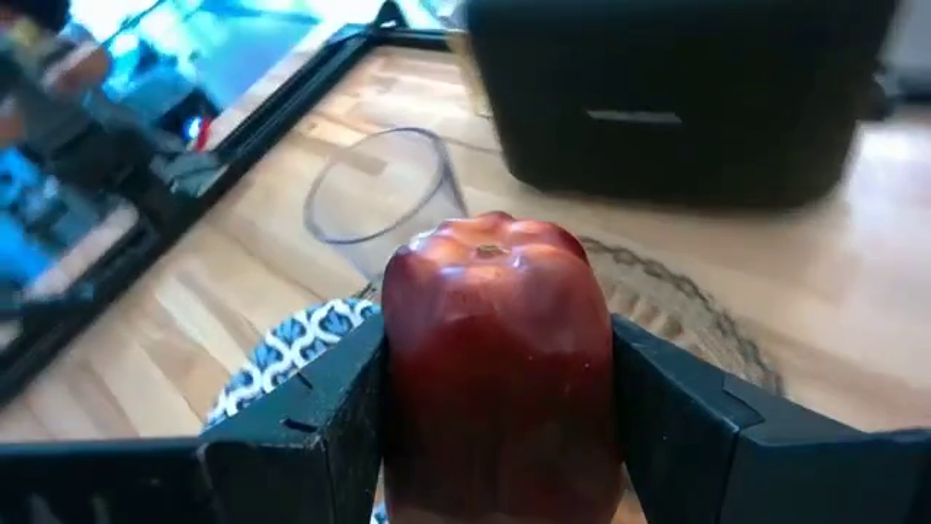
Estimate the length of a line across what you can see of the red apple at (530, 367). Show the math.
Physical size ≈ 4.1 cm
Endpoints: (388, 370), (612, 366)
Size in pixels = √((612 − 388)² + (370 − 366)²) = 224 px
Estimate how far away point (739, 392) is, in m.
0.07
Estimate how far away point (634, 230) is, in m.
0.37
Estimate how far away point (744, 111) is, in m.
0.27
